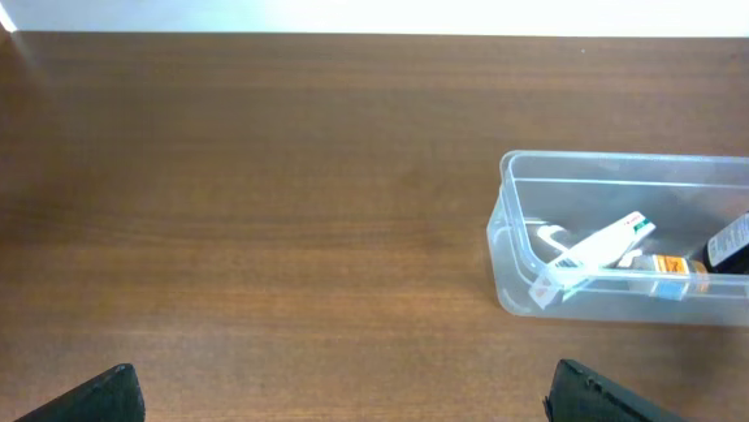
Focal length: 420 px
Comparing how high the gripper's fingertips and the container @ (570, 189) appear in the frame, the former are lower.
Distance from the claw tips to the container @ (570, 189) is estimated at 404 mm.
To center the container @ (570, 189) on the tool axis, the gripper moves 221 mm right and 73 mm down.
